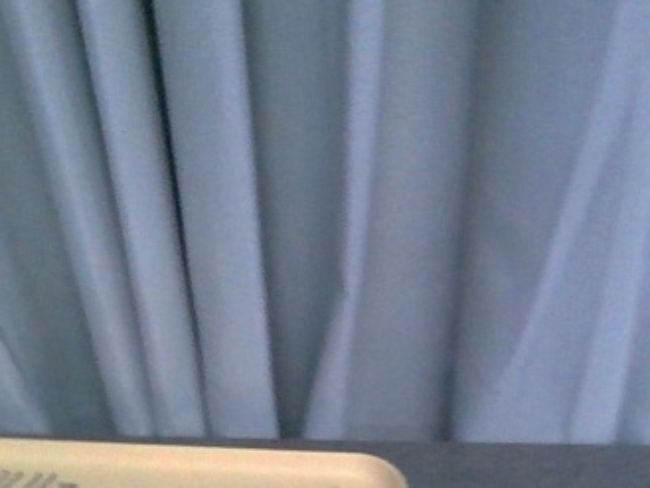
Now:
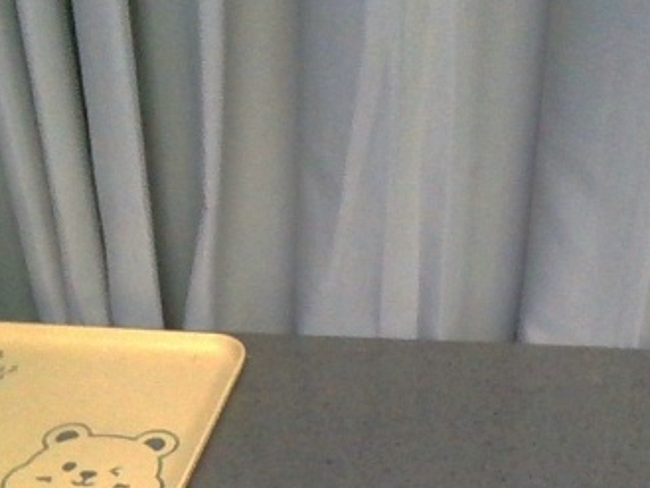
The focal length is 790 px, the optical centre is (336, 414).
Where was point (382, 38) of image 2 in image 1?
[628, 58]
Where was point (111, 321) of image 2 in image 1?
[209, 427]
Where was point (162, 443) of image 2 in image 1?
out of view
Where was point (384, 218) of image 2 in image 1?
[594, 299]
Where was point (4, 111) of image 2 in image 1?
[69, 179]
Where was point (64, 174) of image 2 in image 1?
[150, 256]
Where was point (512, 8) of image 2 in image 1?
out of view
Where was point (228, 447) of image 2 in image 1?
out of view
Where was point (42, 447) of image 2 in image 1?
out of view
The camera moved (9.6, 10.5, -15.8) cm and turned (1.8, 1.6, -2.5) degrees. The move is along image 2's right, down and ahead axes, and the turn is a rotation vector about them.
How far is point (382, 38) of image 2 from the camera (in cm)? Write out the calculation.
Same point in image 1: (628, 58)
Lens distortion: small
With the camera's turn undone = (628, 58) rotated by (-1.8, -1.6, 2.5) degrees = (614, 103)
Parallax in x = 614 − 382 = 232 px
Pixels from centre = 614 − 336 = 278 px
Depth = (focal length × move right − pixels from centre × move ahead) ÷ parallax = (790 × 9.6 − 278 × (-15.8)) ÷ 232 = (7584 − (-4392.4)) ÷ 232 = 11976.4 ÷ 232 = 51.6 cm
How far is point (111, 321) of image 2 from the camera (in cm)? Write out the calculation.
Same point in image 1: (209, 427)
Lens distortion: small
With the camera's turn undone = (209, 427) rotated by (-1.8, -1.6, 2.5) degrees = (185, 446)
Parallax in y = 446 − 321 = 125 px
Pixels from centre = 446 − 414 = 32 px
Depth = (focal length × move down − pixels from centre × move ahead) ÷ parallax = (790 × 10.5 − 32 × (-15.8)) ÷ 125 = (8295 − (-505.6)) ÷ 125 = 8800.6 ÷ 125 = 70.4 cm
